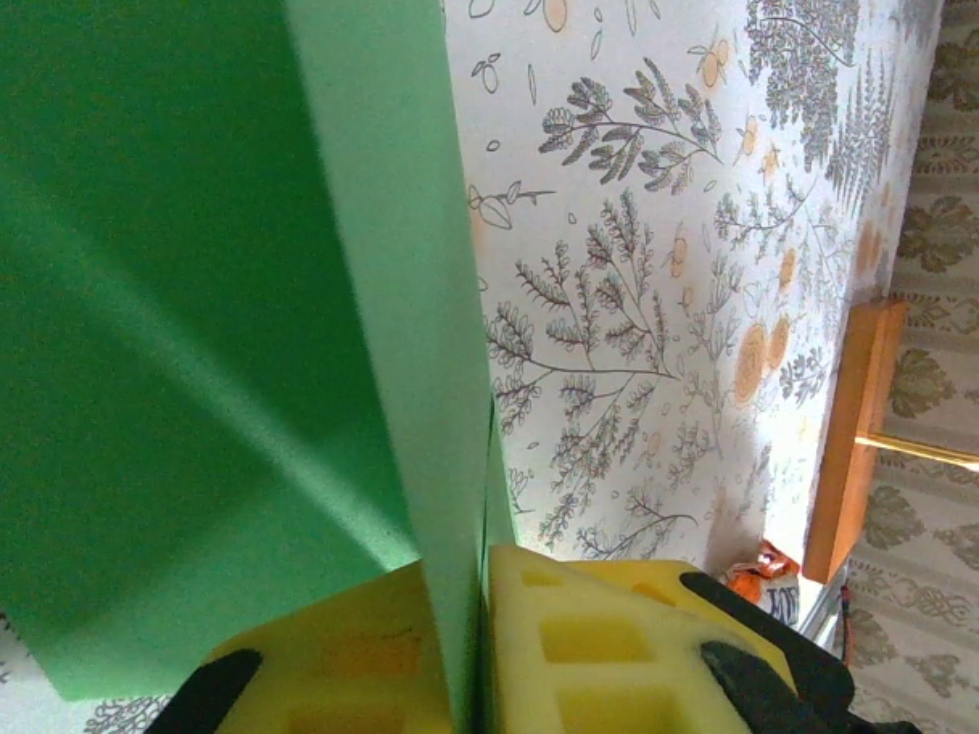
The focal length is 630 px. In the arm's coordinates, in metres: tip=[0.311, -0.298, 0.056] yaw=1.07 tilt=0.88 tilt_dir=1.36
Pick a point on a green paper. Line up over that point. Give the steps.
Green paper: at (176, 464)
Spot straight below the gripper: (322, 501)
Gap right in the image ≈ -0.033 m
Gap up in the image ≈ 0.023 m
Image right, in the arm's axes = (cos(yaw), sin(yaw)) = (cos(1.07), sin(1.07)) = (0.480, 0.877)
Image up, in the arm's axes = (-sin(yaw), cos(yaw)) = (-0.877, 0.480)
Move = gap right · image right + gap up · image up = -0.033 · (0.480, 0.877) + 0.023 · (-0.877, 0.480) = (-0.036, -0.018) m
New position = tip + move = (0.311, -0.298) + (-0.036, -0.018) = (0.275, -0.316) m
Distance to move = √((-0.036)² + (-0.018)²) = 0.040 m
Lined up before moving (within 0.02 m)? 0.040 ≥ 0.02, so no
